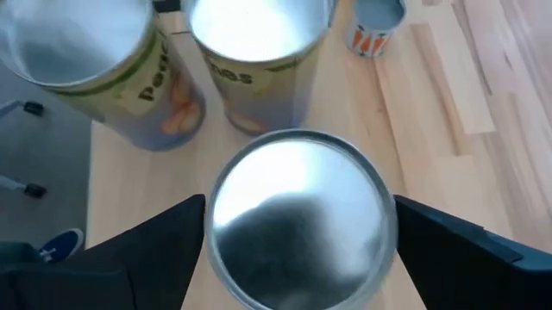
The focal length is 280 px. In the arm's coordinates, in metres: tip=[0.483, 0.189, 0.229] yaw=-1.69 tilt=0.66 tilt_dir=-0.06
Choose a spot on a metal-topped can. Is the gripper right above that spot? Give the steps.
Metal-topped can: pixel (297, 214)
Where the gripper would land: (301, 203)
Offset right in the picture ≈ -0.002 m
Offset up in the picture ≈ -0.005 m
Picture right, in the arm's axes = (cos(yaw), sin(yaw)) = (cos(-1.69), sin(-1.69)) = (-0.119, -0.993)
Picture up, in the arm's axes = (-sin(yaw), cos(yaw)) = (0.993, -0.119)
Move = offset right × picture right + offset up × picture up = -0.002 × (-0.119, -0.993) + (-0.005) × (0.993, -0.119) = (-0.005, 0.003) m
Goal = tip + move = (0.483, 0.189) + (-0.005, 0.003) = (0.478, 0.192) m
Length of the move = √((-0.005)² + 0.003²) = 0.006 m
Lined up (within 0.02 m)? 0.006 < 0.02, so yes
